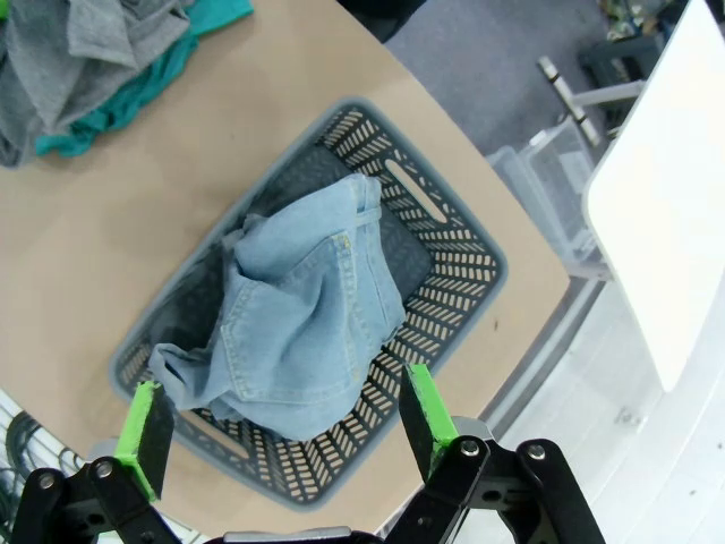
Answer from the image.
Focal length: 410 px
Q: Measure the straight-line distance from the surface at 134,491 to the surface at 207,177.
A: 14.2 inches
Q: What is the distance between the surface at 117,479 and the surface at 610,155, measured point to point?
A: 29.1 inches
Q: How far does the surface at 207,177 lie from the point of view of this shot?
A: 15.2 inches
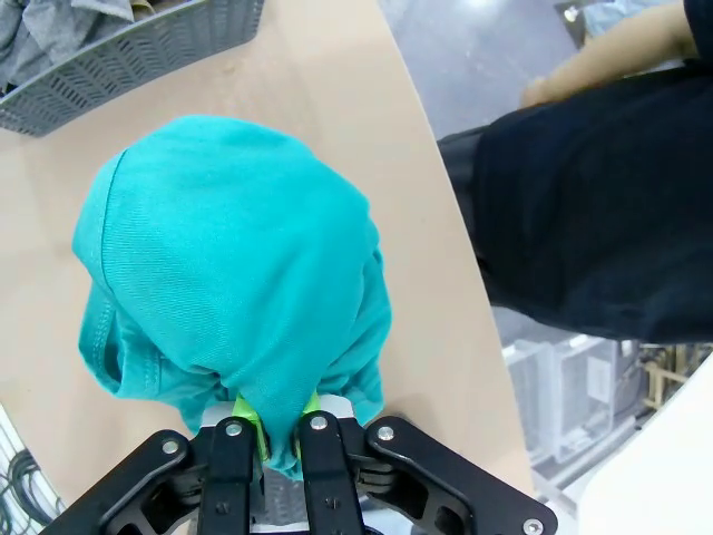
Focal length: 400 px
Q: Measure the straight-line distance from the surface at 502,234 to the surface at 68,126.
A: 21.3 inches
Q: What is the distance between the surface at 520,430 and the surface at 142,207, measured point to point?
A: 21.3 inches
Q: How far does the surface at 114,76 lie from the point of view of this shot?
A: 11.7 inches
